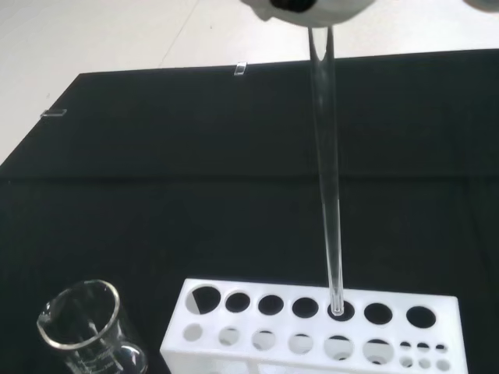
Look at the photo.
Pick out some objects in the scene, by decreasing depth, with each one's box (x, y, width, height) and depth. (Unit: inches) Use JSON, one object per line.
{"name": "clear glass beaker", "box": [37, 280, 110, 94], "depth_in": 17.7}
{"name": "white test tube rack", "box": [161, 279, 307, 95], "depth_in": 15.4}

